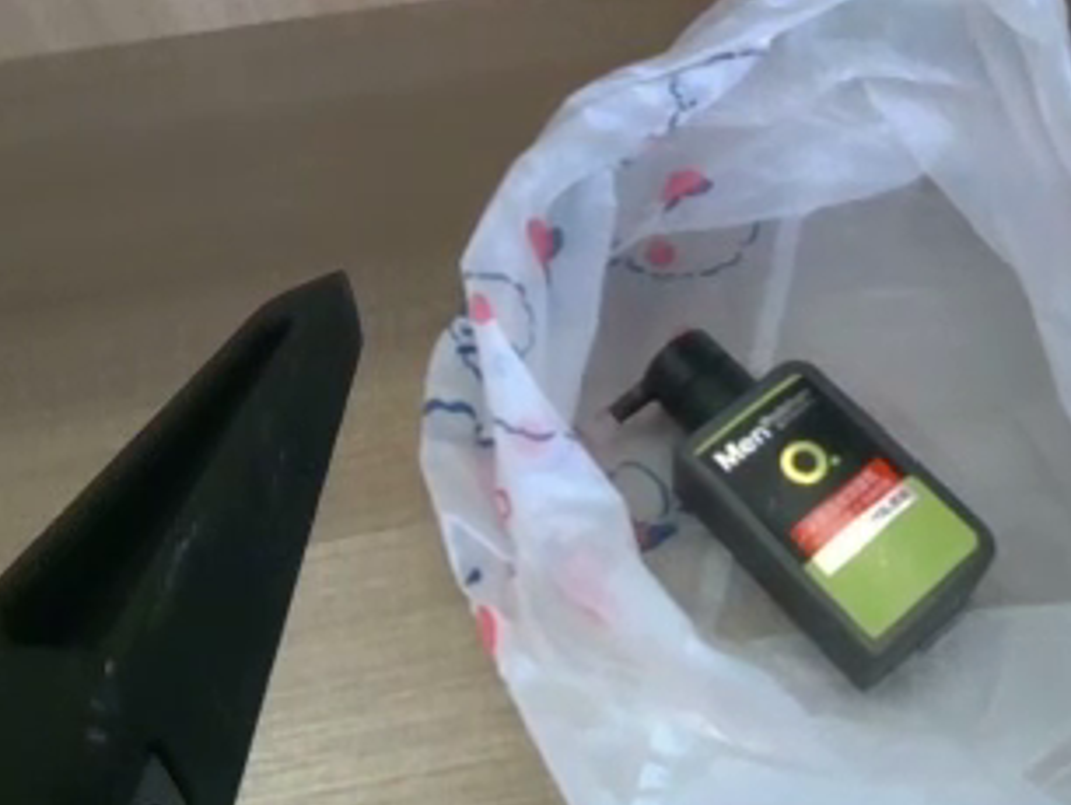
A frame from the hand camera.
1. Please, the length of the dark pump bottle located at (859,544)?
129 mm.
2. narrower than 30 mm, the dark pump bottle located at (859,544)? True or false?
False.
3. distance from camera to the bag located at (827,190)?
466 mm.
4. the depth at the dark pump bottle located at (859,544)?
363 mm.
